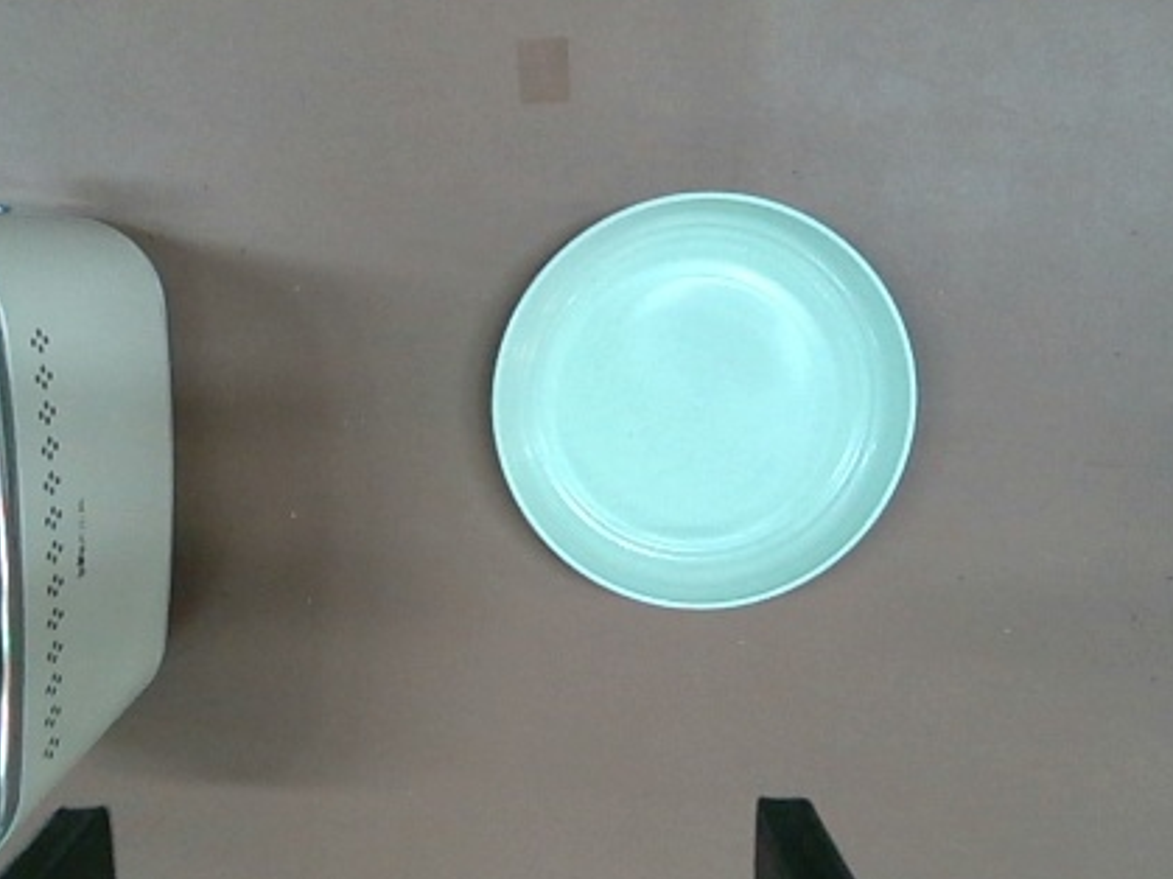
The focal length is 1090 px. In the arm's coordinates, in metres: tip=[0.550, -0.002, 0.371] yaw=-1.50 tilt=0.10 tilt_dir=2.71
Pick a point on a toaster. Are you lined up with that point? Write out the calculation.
Toaster: pixel (65, 491)
Going straight down, the gripper lands at: (523, 418)
Gap right in the picture ≈ -0.171 m
Gap up in the picture ≈ -0.005 m
Picture right, in the arm's axes = (cos(yaw), sin(yaw)) = (cos(-1.50), sin(-1.50)) = (0.071, -0.997)
Picture up, in the arm's axes = (-sin(yaw), cos(yaw)) = (0.997, 0.071)
Move = gap right × picture right + gap up × picture up = -0.171 × (0.071, -0.997) + (-0.005) × (0.997, 0.071) = (-0.017, 0.170) m
Goal = tip + move = (0.550, -0.002) + (-0.017, 0.170) = (0.533, 0.168) m
Distance to move = √((-0.017)² + 0.170²) = 0.171 m
Lined up (within 0.02 m)? 0.171 ≥ 0.02, so no
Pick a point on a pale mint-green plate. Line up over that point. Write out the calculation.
Pale mint-green plate: pixel (701, 398)
Going straight down, the gripper lands at: (523, 418)
Gap right in the picture ≈ 0.086 m
Gap up in the picture ≈ 0.006 m
Picture right, in the arm's axes = (cos(yaw), sin(yaw)) = (cos(-1.50), sin(-1.50)) = (0.071, -0.997)
Picture up, in the arm's axes = (-sin(yaw), cos(yaw)) = (0.997, 0.071)
Move = gap right × picture right + gap up × picture up = 0.086 × (0.071, -0.997) + 0.006 × (0.997, 0.071) = (0.012, -0.085) m
Goal = tip + move = (0.550, -0.002) + (0.012, -0.085) = (0.562, -0.087) m
Distance to move = √(0.012² + (-0.085)²) = 0.086 m
Lined up to begin with (within 0.02 m)? 0.086 ≥ 0.02, so no
